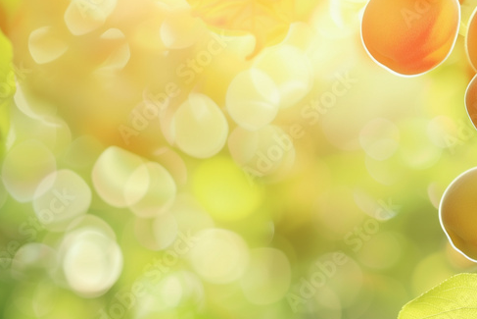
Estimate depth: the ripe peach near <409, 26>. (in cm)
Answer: 50.0 centimetres
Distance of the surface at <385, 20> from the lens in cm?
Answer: 50.6 centimetres
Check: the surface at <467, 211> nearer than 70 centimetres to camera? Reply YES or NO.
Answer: YES
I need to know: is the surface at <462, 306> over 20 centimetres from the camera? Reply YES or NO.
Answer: YES
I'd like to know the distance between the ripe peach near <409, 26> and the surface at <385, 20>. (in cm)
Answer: 1.5 centimetres
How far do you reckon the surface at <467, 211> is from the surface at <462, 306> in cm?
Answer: 6.3 centimetres
